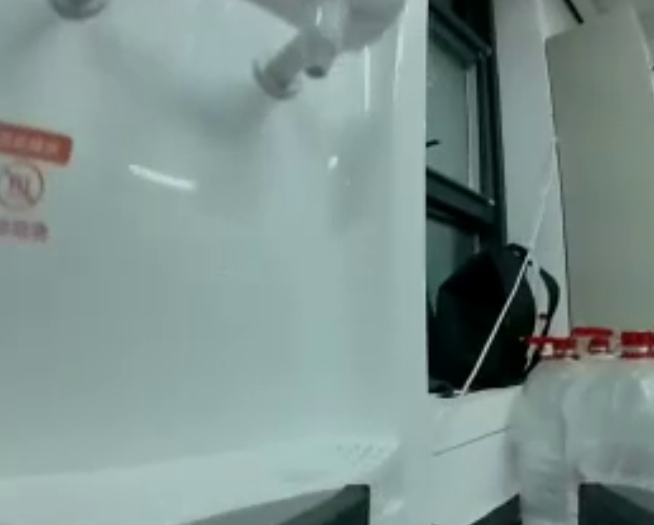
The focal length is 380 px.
Input: How far is point x=366, y=401 located from point x=386, y=204?
A: 66 millimetres
B: 39 millimetres
C: 113 millimetres
Output: C
Input: Give the depth of point x=637, y=465 relative to the camera.
A: 433 millimetres
B: 252 millimetres
Output: A
Input: Which lies at a shorter distance from the camera: point x=637, y=287 or point x=386, y=204?
A: point x=637, y=287
B: point x=386, y=204
Output: B
Input: Find the depth of point x=249, y=366.
A: 270 millimetres
B: 181 millimetres
Output: B
Input: How far does point x=366, y=401 lie from the point of view of this shot?
A: 91 millimetres
B: 201 millimetres
C: 441 millimetres
D: 42 millimetres
Output: B
